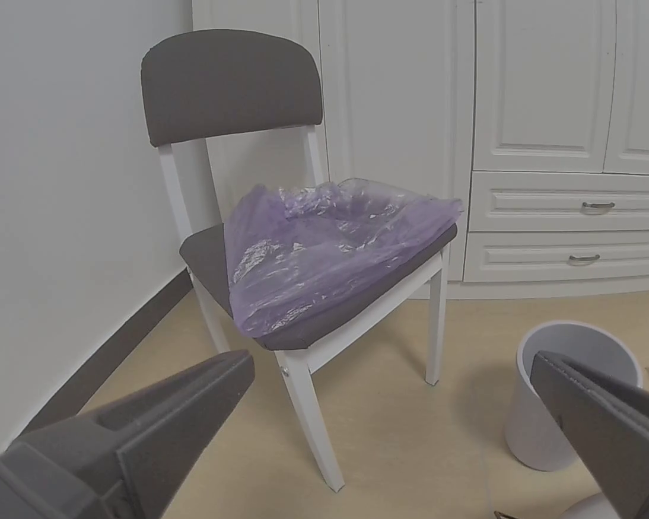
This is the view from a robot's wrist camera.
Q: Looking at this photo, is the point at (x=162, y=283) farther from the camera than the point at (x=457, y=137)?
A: Yes
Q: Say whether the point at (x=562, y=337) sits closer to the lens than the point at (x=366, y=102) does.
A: Yes
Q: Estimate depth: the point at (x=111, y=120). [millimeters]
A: About 772 mm
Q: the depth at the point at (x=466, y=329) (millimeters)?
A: About 852 mm
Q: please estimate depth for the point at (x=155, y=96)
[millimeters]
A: About 453 mm
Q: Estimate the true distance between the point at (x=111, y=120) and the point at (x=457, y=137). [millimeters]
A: About 984 mm
